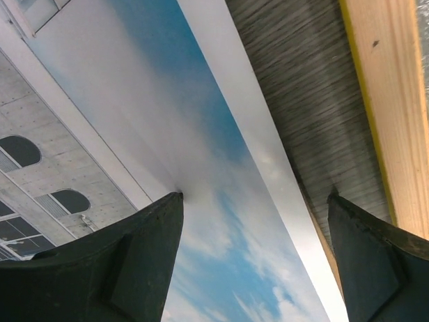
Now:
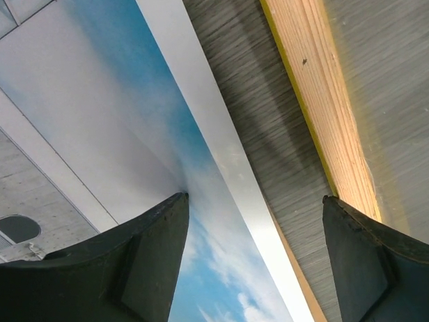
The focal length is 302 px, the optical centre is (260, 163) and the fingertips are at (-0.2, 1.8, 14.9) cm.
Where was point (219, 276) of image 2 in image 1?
[254, 268]
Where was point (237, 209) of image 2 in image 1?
[274, 206]
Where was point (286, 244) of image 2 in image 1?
[325, 244]
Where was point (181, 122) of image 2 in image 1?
[216, 111]
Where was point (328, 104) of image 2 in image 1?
[397, 99]
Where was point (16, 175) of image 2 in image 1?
[67, 154]
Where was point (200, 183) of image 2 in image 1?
[235, 175]
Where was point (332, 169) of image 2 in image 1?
[390, 174]
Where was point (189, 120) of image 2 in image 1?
[224, 110]
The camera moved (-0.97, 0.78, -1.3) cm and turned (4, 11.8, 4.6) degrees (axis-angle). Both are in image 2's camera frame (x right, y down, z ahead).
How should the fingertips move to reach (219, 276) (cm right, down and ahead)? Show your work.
Match in image 1: (254, 268)
Lens distortion: small
Corrected for the turn = (254, 268) rotated by (-4, -11.8, -4.6) degrees = (199, 298)
Parallax in y = 298 - 276 = 22 px
Pixels from centre = 298 - 163 = 135 px
Depth = (focal length * move down - pixels from centre * move ahead) / parallax = (302 * 0.78 - 135 * (-1.3)) / 22 = (235.56 - (-175.5)) / 22 = 411.06 / 22 = 18.7 cm
Right of the camera = (x - centre x) * depth / focal length = (219 - 260) * 18.7 / 302 = -2.5 cm
Down from the camera = (y - centre y) * depth / focal length = (276 - 163) * 18.7 / 302 = 7.0 cm
Offset = (right, down, depth) - fingertips = (-2.5, 7.0, 18.7) - (-0.2, 1.8, 14.9) = (-2.3, 5.2, 3.8) cm
Between the fingers? no
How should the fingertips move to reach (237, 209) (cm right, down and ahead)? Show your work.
Match in image 1: (274, 206)
Lens distortion: small
Corrected for the turn = (274, 206) rotated by (-4, -11.8, -4.6) degrees = (216, 230)
Parallax in x = 216 - 237 = -21 px
Pixels from centre = 216 - 260 = -44 px
Depth = (focal length * move right - pixels from centre * move ahead) / parallax = (302 * (-0.97) - (-44) * (-1.3)) / (-21) = (-292.94 - 57.2) / (-21) = -350.14 / (-21) = 16.7 cm
Right of the camera = (x - centre x) * depth / focal length = (237 - 260) * 16.7 / 302 = -1.3 cm
Down from the camera = (y - centre y) * depth / focal length = (209 - 163) * 16.7 / 302 = 2.5 cm
Offset = (right, down, depth) - fingertips = (-1.3, 2.5, 16.7) - (-0.2, 1.8, 14.9) = (-1.1, 0.7, 1.8) cm
Between the fingers? no
